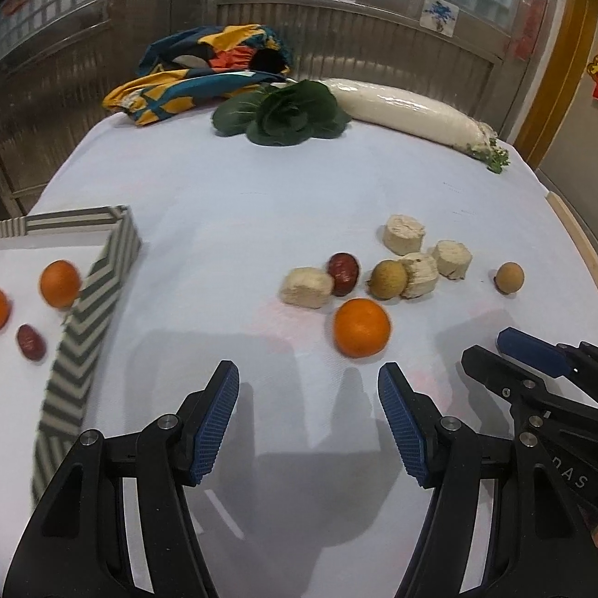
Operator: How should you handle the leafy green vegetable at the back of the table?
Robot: Grip it gently near its base so the leaves don't get crushed or torn.
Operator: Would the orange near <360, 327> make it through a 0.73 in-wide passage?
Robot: nope
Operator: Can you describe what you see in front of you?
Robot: I see a table with a white cover, holding an orange fruit, a dark red date-like item, small round tan items and several pale, chunky pieces. At the back are a leafy green vegetable, a long white radish and a colourful patterned cloth. On the left is a box with a zigzag-patterned rim and a few items inside, and black gripper jaws are visible in the foreground.
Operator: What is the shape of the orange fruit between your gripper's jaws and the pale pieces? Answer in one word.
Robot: Round
